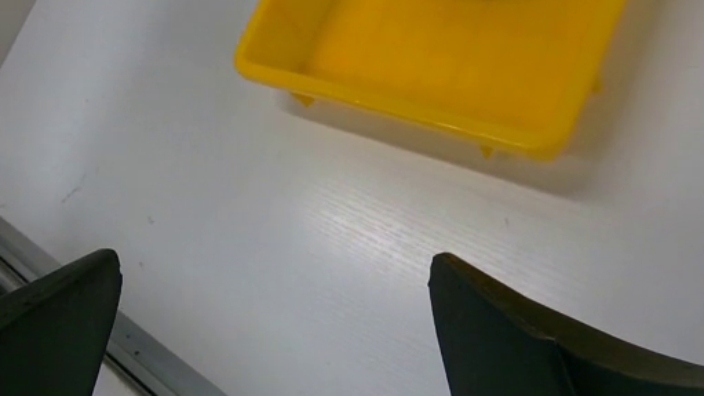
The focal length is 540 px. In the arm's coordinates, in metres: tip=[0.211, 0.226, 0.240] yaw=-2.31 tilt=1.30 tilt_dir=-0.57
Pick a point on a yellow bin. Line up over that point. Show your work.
Yellow bin: pixel (491, 61)
Spot straight below the gripper: (476, 346)
Error right in the picture ≈ 0.035 m
Error up in the picture ≈ 0.189 m
Picture right, in the arm's axes = (cos(yaw), sin(yaw)) = (cos(-2.31), sin(-2.31)) = (-0.674, -0.739)
Picture up, in the arm's axes = (-sin(yaw), cos(yaw)) = (0.739, -0.674)
Move = error right × picture right + error up × picture up = 0.035 × (-0.674, -0.739) + 0.189 × (0.739, -0.674) = (0.116, -0.153) m
Target = tip + move = (0.211, 0.226) + (0.116, -0.153) = (0.327, 0.073) m
Length of the move = √(0.116² + (-0.153)²) = 0.192 m
Lined up before moving (within 0.02 m)? 0.192 ≥ 0.02, so no
